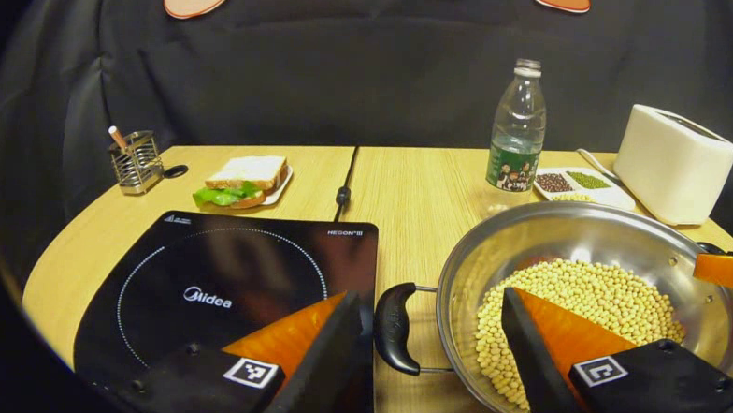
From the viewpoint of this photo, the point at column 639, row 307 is 6.4in away.
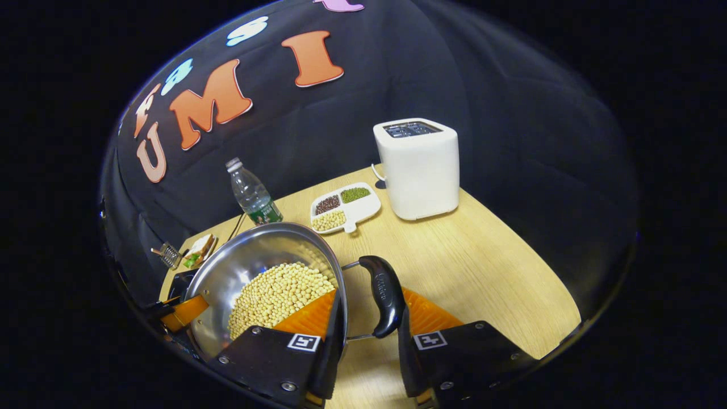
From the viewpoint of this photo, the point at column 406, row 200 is 10.8in away.
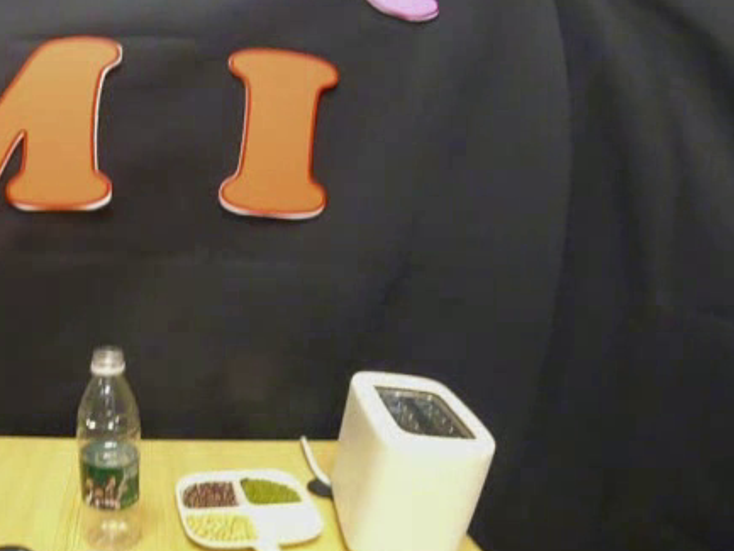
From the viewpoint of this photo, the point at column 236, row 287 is 30.3in away.
